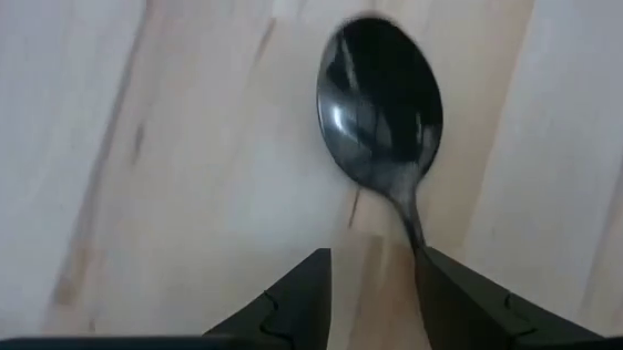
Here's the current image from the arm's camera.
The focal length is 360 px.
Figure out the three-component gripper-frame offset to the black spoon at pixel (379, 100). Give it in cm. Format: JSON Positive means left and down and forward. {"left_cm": 0, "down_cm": -5, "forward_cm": 2}
